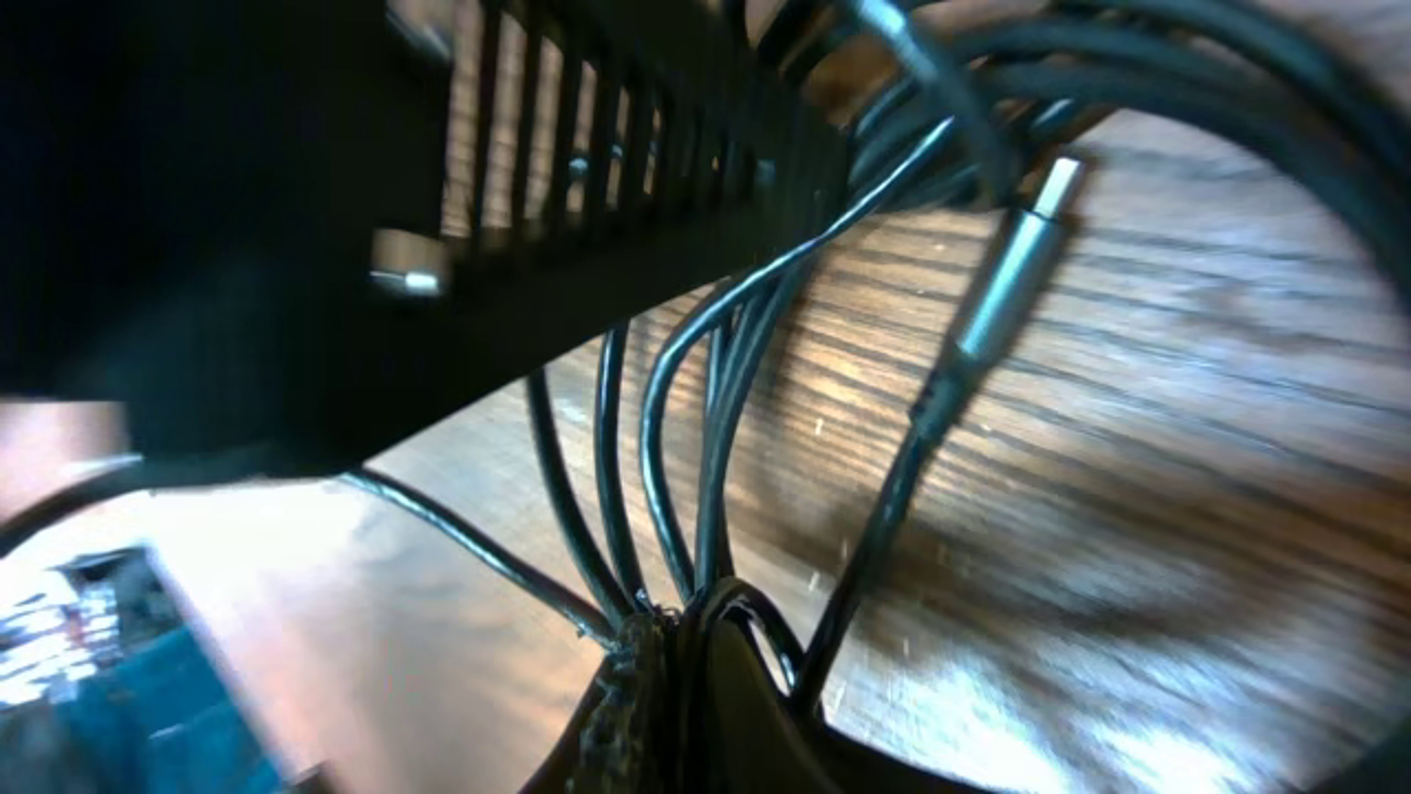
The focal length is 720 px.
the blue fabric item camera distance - 111.8cm
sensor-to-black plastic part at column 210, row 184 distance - 5.3cm
